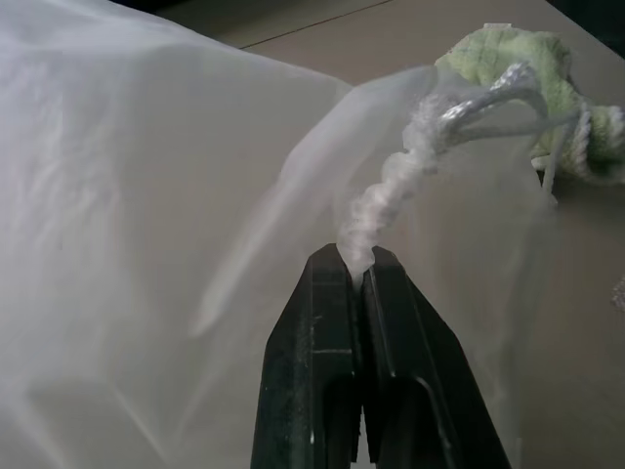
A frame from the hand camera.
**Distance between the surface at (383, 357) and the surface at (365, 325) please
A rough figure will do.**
Close to 1 cm.

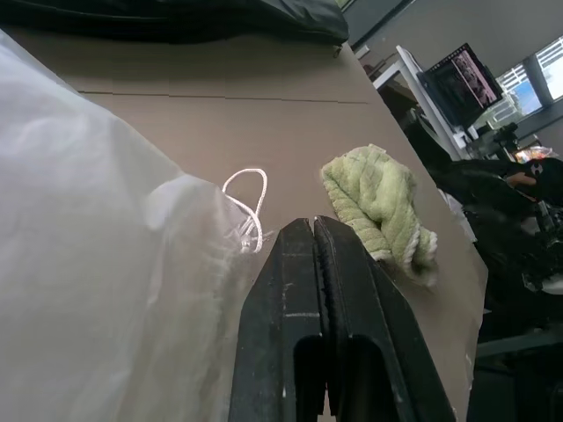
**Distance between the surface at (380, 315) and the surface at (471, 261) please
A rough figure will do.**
Close to 61 cm.

